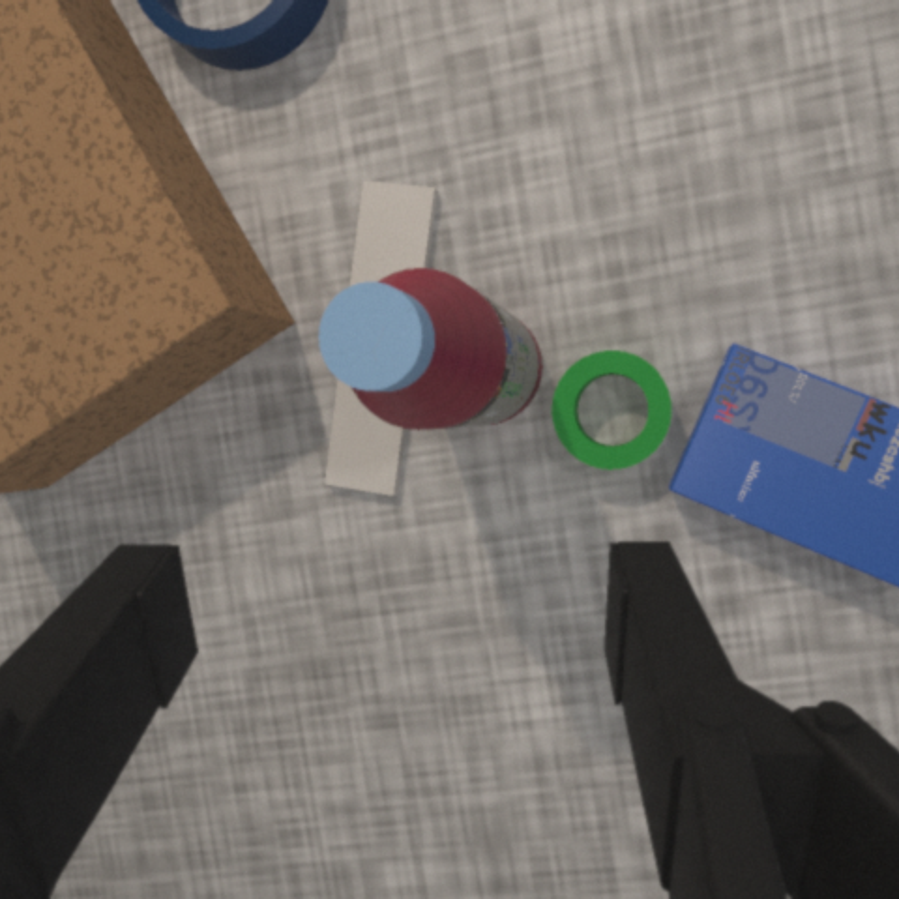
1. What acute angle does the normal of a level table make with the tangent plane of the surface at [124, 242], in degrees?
90
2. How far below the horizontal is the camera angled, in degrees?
75
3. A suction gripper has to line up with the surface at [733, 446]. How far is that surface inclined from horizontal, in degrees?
0
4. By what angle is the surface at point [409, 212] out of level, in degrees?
0
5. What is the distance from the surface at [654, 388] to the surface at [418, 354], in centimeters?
15
